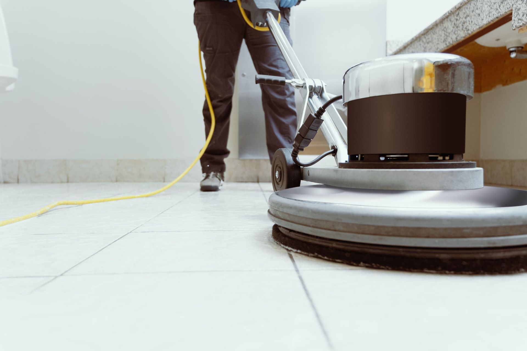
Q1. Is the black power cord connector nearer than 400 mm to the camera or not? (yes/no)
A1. no

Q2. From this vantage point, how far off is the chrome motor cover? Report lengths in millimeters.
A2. Roughly 587 mm.

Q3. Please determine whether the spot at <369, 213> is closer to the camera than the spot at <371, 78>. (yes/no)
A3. yes

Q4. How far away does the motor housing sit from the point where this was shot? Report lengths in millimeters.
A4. 593 mm from the camera.

